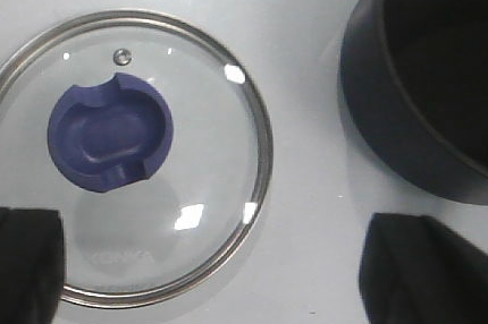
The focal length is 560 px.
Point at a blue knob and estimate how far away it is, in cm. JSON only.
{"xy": [109, 129], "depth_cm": 27.7}
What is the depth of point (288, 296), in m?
0.311
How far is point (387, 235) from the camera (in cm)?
10.0
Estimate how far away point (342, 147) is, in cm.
33.1
